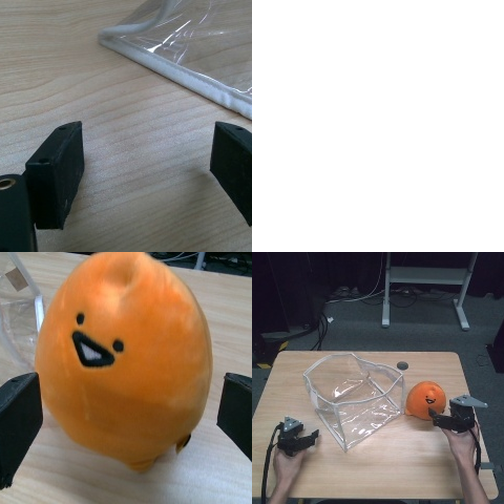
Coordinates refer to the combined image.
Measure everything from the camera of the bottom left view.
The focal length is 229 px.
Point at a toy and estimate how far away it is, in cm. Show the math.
Position in the image: (126, 357)
Edge pixels: (46, 317), (208, 394)
Span in pixels = √((208 - 46)² + (394 - 317)²) = 179 px
True span ≈ 8.9 cm
Depth = focal length × true span / span in pixels = 229 × 8.9 / 179 = 11.4 cm
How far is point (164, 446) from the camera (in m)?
0.135
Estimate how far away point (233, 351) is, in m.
0.260
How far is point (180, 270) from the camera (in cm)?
38.6
